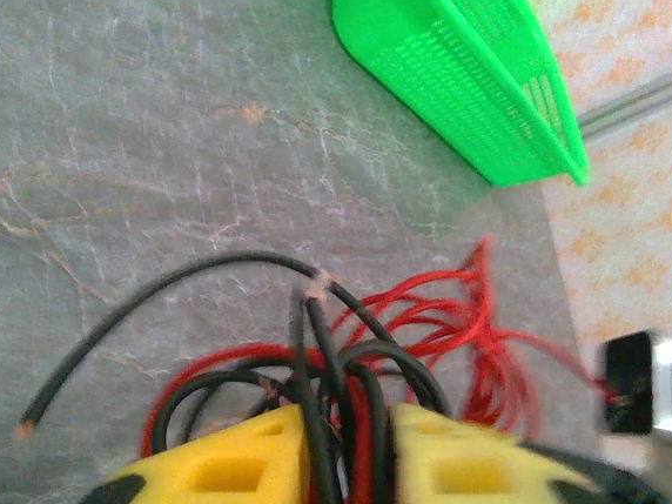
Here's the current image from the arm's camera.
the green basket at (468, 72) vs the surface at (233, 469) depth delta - 29.8 centimeters
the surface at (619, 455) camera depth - 59.6 centimeters
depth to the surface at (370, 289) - 30.8 centimeters
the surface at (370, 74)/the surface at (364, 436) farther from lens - the surface at (370, 74)
